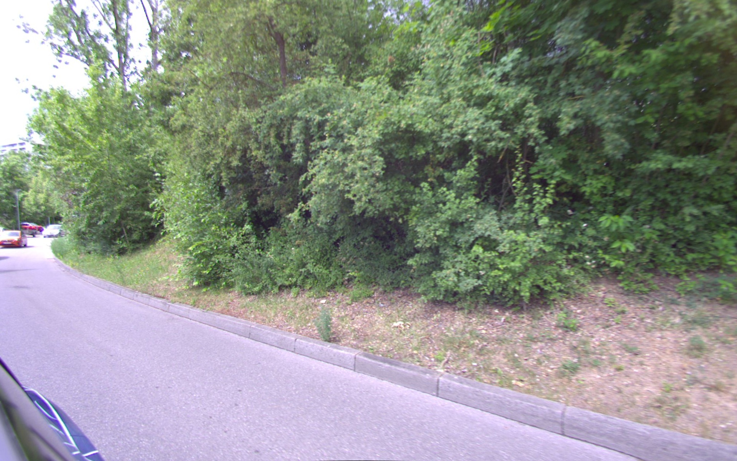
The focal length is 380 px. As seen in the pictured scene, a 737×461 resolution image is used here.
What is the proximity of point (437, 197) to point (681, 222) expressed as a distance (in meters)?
2.45

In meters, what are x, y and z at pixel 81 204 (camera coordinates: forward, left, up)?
(14.06, 10.31, 0.86)

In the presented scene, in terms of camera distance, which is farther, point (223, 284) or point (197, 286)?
point (197, 286)

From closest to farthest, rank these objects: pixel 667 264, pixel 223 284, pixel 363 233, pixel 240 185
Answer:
pixel 667 264 → pixel 363 233 → pixel 223 284 → pixel 240 185

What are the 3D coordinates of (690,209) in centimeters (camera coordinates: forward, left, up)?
(385, -329, 20)

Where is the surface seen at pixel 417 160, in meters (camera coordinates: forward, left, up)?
(4.90, -0.70, 0.85)

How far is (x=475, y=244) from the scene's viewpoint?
4.59m

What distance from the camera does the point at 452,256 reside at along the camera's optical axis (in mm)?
4569

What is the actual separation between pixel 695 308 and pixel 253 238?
20.4 ft

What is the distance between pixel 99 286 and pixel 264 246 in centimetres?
684

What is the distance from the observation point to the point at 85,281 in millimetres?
12446

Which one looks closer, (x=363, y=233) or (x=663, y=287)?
(x=663, y=287)

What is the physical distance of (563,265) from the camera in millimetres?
4075

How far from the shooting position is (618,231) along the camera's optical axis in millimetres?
4195

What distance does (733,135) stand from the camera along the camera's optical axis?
11.9 feet

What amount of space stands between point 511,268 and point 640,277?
1.24 metres

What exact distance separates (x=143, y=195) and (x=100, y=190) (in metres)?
1.91

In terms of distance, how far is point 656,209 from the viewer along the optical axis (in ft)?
12.9

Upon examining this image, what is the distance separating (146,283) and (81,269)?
22.1 ft

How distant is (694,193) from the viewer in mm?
3618

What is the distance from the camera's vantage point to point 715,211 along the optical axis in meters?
3.89

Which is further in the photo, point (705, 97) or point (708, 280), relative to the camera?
point (708, 280)

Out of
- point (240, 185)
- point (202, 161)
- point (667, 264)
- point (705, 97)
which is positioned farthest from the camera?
point (240, 185)
